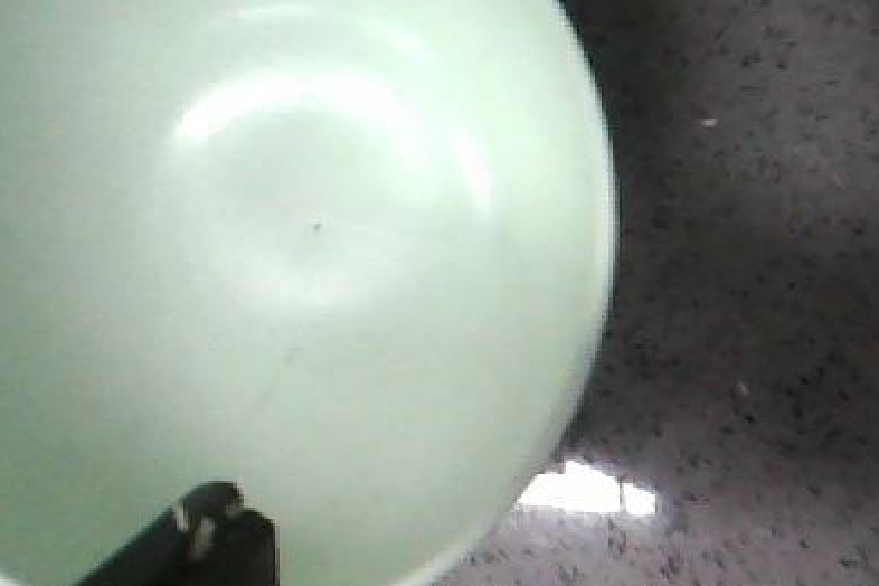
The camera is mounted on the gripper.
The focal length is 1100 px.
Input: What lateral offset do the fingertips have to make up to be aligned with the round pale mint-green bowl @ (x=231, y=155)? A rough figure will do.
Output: 7 cm to the left, approximately.
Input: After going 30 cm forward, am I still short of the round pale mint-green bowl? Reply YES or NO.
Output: NO
